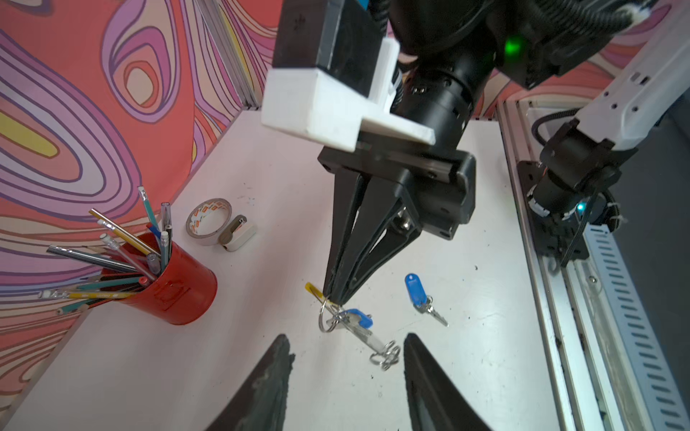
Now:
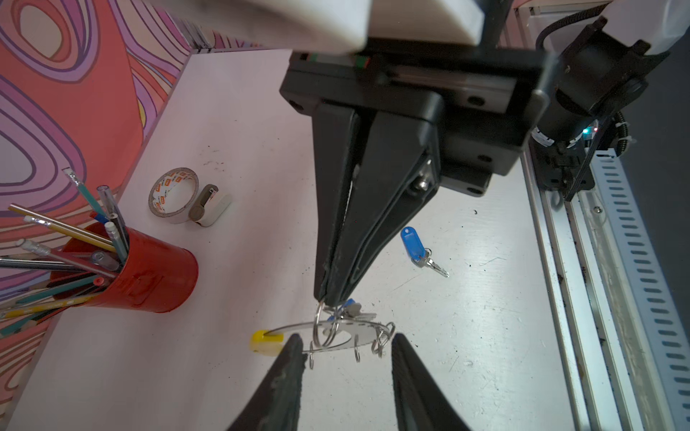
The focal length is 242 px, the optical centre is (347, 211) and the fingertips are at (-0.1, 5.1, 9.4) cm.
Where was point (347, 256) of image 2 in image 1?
[347, 265]
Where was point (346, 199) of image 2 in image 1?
[351, 228]
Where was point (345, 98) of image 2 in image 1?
[354, 166]
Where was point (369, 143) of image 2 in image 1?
[366, 193]
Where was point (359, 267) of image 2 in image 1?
[356, 278]
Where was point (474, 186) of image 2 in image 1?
[444, 231]
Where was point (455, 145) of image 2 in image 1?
[425, 200]
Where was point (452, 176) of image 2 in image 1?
[429, 223]
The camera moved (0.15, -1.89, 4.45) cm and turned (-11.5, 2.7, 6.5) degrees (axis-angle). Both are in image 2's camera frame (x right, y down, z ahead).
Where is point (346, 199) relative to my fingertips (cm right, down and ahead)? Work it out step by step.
In image 1: (351, 228)
Lens distortion: small, but non-square pixels can throw off triangulation
Depth ~ 10.2 cm
Right of the camera = (x - centre x) * depth / focal length = (346 - 347) * 10.2 / 242 = 0.0 cm
Down from the camera = (y - centre y) * depth / focal length = (199 - 211) * 10.2 / 242 = -0.5 cm
From the fingertips = (right, down, depth) - fingertips = (0.0, -0.5, 10.2) - (-0.1, 5.1, 9.4) = (0.1, -5.6, 0.8) cm
Between the fingers? no
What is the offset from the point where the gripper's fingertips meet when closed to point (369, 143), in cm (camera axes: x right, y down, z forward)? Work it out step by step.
In image 1: (366, 193)
Lens distortion: small, but non-square pixels can throw off triangulation
Depth ~ 8.7 cm
Right of the camera = (x - centre x) * depth / focal length = (369 - 347) * 8.7 / 242 = 0.8 cm
Down from the camera = (y - centre y) * depth / focal length = (143 - 211) * 8.7 / 242 = -2.4 cm
From the fingertips = (right, down, depth) - fingertips = (0.8, -2.4, 8.7) - (-0.1, 5.1, 9.4) = (0.9, -7.5, -0.7) cm
Between the fingers? no
